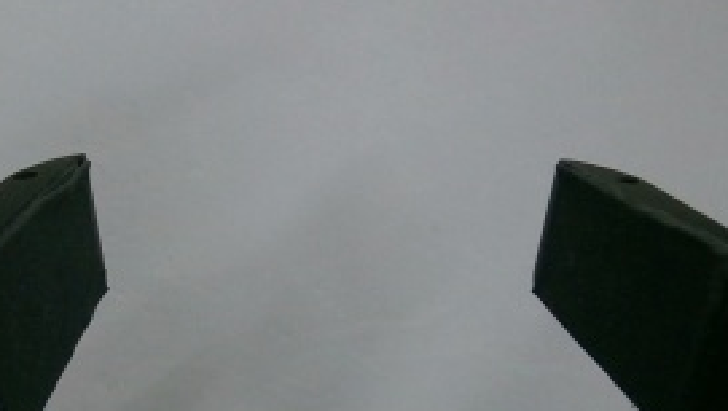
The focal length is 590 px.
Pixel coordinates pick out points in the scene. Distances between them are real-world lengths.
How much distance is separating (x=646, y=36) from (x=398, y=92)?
4.40 inches

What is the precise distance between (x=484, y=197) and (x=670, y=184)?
70 millimetres

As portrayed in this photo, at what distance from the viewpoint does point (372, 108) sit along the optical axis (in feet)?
0.662

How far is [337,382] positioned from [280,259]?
0.127 ft

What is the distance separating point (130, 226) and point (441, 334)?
0.095m

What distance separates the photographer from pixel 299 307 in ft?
0.531

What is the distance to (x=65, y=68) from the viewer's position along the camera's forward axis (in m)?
0.182

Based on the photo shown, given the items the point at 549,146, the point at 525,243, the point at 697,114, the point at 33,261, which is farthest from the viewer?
the point at 697,114

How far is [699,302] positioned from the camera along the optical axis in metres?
0.077

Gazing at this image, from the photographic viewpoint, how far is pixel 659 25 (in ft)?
0.842

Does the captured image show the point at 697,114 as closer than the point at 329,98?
No

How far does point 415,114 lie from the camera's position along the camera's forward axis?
8.08 inches

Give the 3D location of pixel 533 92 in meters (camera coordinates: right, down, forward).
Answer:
(0.060, -0.040, 0.223)

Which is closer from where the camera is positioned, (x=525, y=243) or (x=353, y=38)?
(x=525, y=243)

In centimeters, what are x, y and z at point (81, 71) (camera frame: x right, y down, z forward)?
(-9.2, -4.4, 18.2)

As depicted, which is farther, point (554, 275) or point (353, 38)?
point (353, 38)

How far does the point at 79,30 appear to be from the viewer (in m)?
0.190

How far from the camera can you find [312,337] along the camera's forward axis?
6.25 inches

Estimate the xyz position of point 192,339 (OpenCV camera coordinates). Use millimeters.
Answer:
(-46, 36, 150)

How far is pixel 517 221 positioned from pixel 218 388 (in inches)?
4.21

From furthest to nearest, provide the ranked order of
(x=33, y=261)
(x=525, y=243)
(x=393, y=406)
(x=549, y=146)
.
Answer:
(x=549, y=146) > (x=525, y=243) > (x=393, y=406) > (x=33, y=261)

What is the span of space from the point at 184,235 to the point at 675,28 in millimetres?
215

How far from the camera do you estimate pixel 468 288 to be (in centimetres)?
17.8
